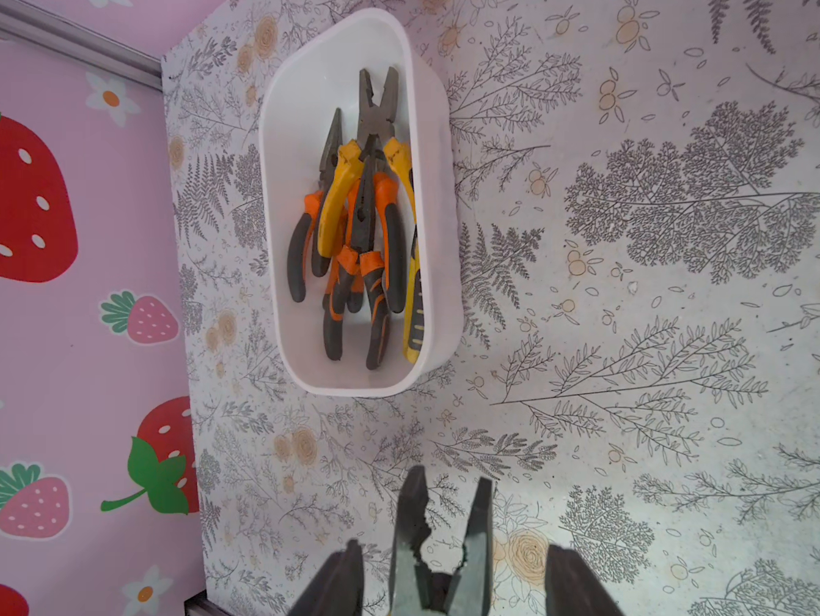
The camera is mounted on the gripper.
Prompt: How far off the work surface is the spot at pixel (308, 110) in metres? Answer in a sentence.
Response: It's 0.037 m up.

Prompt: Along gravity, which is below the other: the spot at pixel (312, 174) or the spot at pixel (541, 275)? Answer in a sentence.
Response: It's the spot at pixel (541, 275).

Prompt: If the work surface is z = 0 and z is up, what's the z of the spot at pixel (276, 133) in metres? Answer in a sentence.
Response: Its height is 0.060 m.

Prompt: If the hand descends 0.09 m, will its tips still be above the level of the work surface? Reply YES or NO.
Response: YES.

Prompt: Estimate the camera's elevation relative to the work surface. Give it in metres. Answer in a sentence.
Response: It's 0.283 m up.

